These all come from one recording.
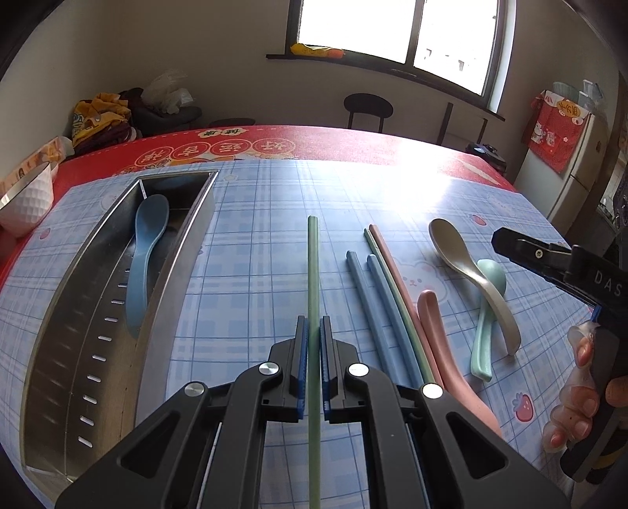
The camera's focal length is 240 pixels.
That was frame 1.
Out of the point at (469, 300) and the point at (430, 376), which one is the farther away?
point at (469, 300)
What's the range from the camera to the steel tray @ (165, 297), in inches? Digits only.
4.4
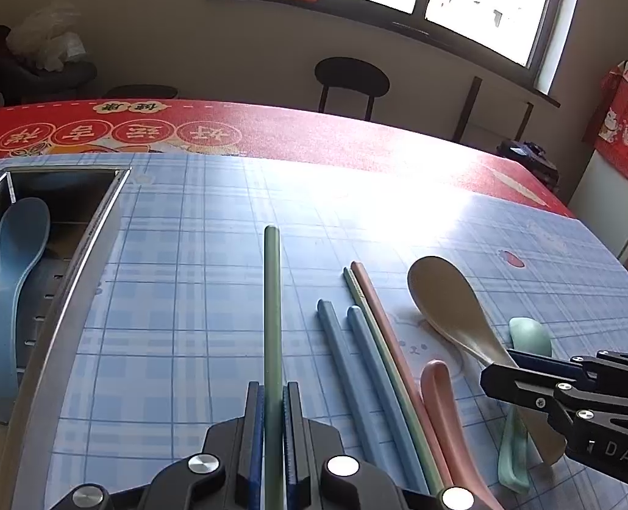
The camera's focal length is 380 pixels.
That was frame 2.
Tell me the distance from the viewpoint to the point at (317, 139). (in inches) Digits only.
17.2
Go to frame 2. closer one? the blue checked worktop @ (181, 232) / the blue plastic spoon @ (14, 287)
blue plastic spoon
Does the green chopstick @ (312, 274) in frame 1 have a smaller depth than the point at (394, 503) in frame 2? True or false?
False.
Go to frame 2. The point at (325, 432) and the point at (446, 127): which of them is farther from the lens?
point at (446, 127)
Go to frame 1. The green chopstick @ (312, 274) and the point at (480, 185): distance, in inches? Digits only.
17.3
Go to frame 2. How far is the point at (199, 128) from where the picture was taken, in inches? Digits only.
15.5
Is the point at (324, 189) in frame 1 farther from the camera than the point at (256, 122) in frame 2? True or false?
False.
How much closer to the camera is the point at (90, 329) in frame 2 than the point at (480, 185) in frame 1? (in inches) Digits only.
8.7
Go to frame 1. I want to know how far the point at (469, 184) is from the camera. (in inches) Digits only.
14.4
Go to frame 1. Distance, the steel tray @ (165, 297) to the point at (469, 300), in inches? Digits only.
8.8
